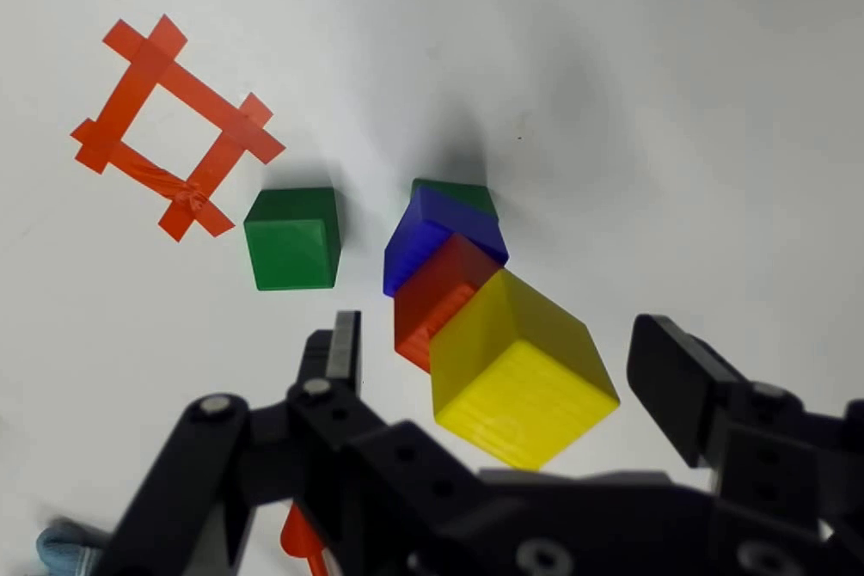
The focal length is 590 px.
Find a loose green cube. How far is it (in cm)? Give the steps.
Location: (293, 245)
Opposite edges: (290, 187), (295, 290)
Span in the image = √((295 - 290)² + (290 - 187)²) = 103 px
Actual span ≈ 6.7 cm
Distance from the camera = focal length × actual span / span in the image = 590 × 6.7 / 103 = 38.4 cm
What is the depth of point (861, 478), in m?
0.106
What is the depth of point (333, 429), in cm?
10.5
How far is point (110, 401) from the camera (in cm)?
49.0
